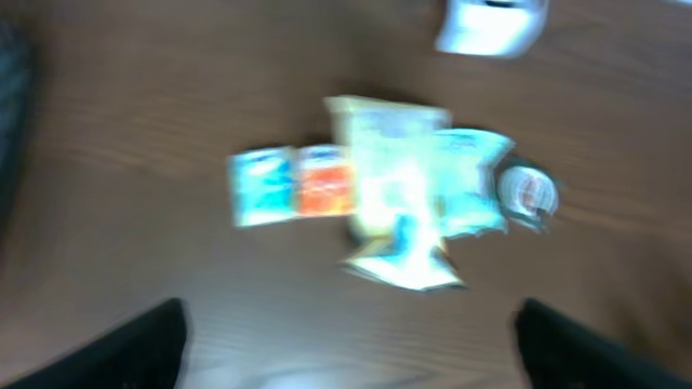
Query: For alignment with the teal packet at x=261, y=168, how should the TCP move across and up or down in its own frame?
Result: Left 3.4 inches / down 2.3 inches.
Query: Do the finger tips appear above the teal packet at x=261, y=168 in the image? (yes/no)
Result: No.
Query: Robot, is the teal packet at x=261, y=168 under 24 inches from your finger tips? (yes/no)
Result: Yes.
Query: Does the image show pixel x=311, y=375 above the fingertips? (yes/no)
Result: No.
